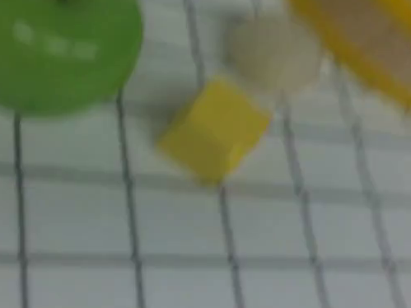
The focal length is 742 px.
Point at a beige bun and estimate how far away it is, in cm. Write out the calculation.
Pixel: (271, 54)
Edges: (253, 15), (293, 93)
Size in pixels = √((293 - 253)² + (93 - 15)²) = 88 px
Actual size ≈ 4.7 cm
Distance from the camera = focal length × actual size / size in pixels = 742 × 4.7 / 88 = 39.6 cm
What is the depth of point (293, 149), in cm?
38.4
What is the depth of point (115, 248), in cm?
30.7
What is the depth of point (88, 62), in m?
0.276
